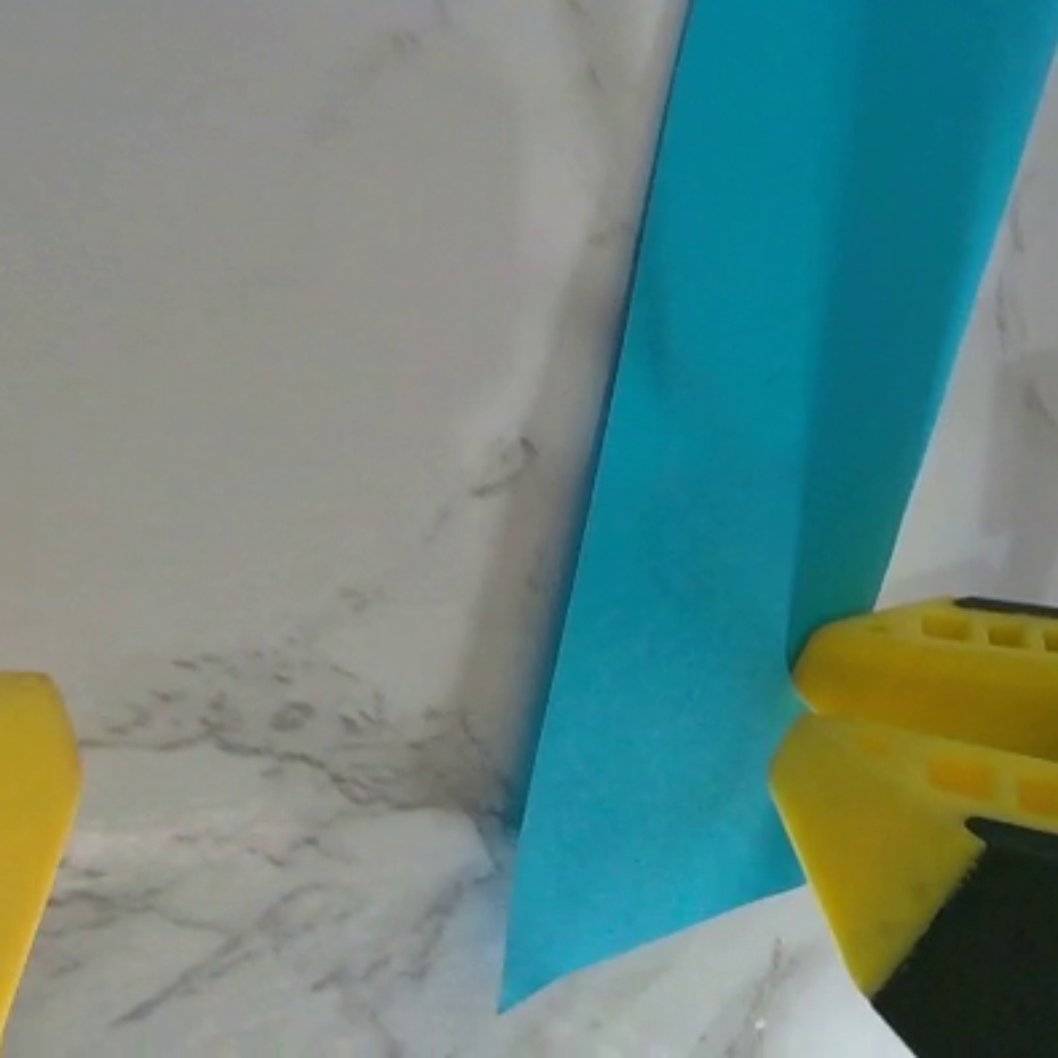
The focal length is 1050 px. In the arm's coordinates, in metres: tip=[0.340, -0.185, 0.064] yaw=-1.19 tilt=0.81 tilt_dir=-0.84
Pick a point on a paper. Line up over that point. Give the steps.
Paper: pixel (869, 41)
Going straight down, the gripper lands at: (302, 563)
Gap right in the image: about 0.111 m
Gap up in the image: about 0.068 m
Image right, in the arm's axes = (cos(yaw), sin(yaw)) = (cos(-1.19), sin(-1.19)) = (0.372, -0.928)
Image up, in the arm's axes = (-sin(yaw), cos(yaw)) = (0.928, 0.372)
Move = gap right * image right + gap up * image up = 0.111 * (0.372, -0.928) + 0.068 * (0.928, 0.372) = (0.104, -0.078) m
Target = tip + move = (0.340, -0.185) + (0.104, -0.078) = (0.444, -0.263) m
Distance to move = sqrt(0.104^2 + (-0.078)^2) = 0.130 m
Lined up to begin with (within 0.02 m)? 0.130 >= 0.02, so no
